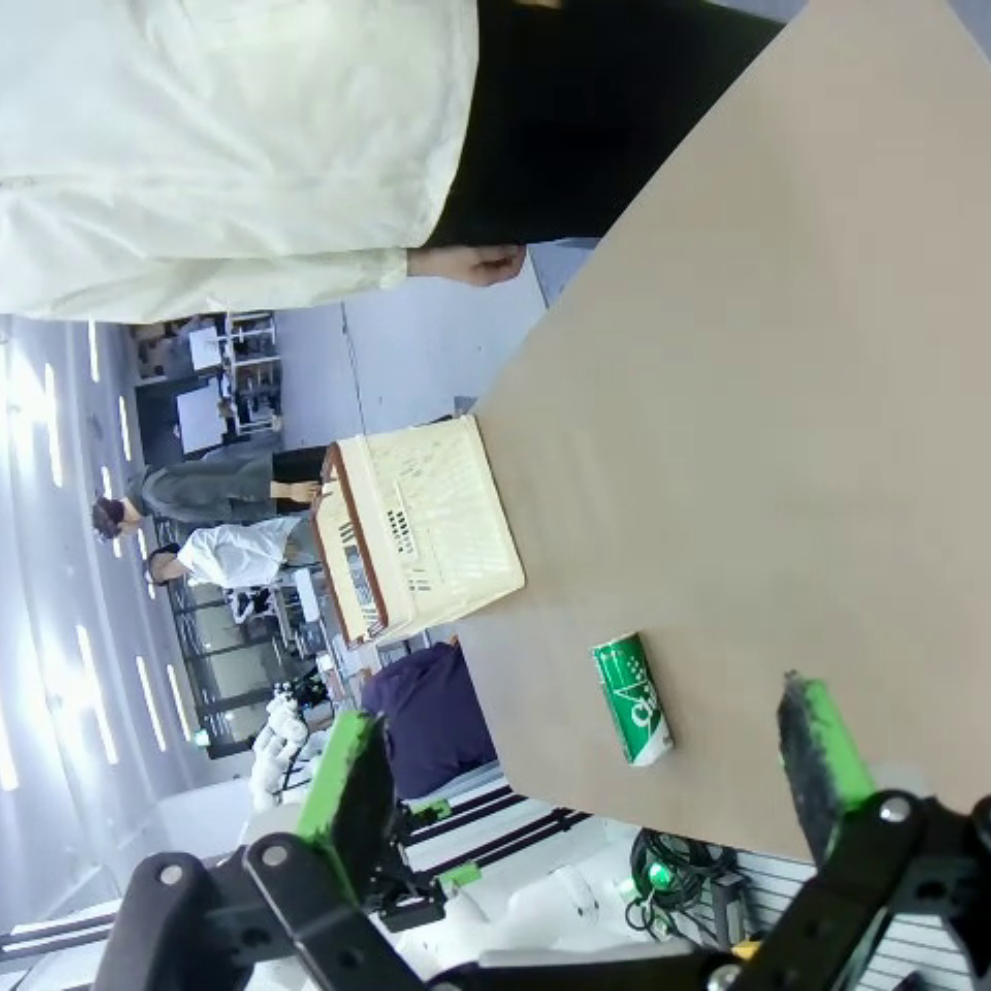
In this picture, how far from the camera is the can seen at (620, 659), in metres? 0.750 metres
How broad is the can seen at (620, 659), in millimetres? 53 millimetres
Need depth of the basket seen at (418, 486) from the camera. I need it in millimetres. 973 millimetres
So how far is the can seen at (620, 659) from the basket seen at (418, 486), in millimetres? 390 millimetres
